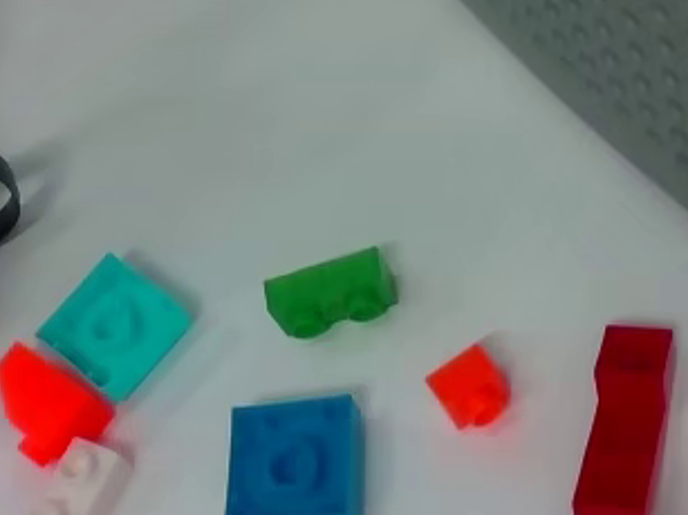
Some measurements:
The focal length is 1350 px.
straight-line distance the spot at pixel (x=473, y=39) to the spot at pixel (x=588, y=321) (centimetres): 9.8
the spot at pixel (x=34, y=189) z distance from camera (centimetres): 42.0
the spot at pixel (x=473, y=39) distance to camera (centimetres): 39.0
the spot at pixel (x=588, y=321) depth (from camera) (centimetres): 33.5
